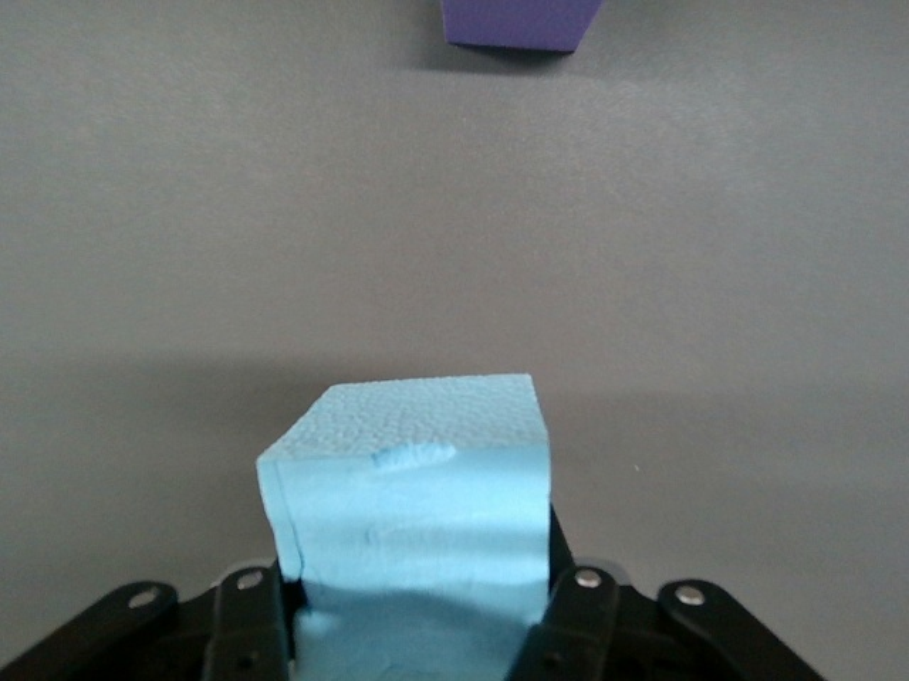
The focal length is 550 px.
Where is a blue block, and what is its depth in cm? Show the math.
Location: (405, 493)
Edge pixels: (275, 539), (549, 525)
Apparent size = √((549 − 275)² + (539 − 525)²) = 274 px
Physical size ≈ 5.5 cm
Distance from the camera = focal length × physical size ÷ apparent size = 550 × 5.5 ÷ 274 = 11.0 cm
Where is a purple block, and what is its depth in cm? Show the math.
Location: (531, 24)
Edge pixels: (445, 26), (588, 26)
Apparent size = 588 − 445 = 143 px
Physical size ≈ 6.2 cm
Distance from the camera = focal length × physical size ÷ apparent size = 550 × 6.2 ÷ 143 = 23.8 cm
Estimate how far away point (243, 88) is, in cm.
26.2
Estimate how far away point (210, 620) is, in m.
0.106
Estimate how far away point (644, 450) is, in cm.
28.9
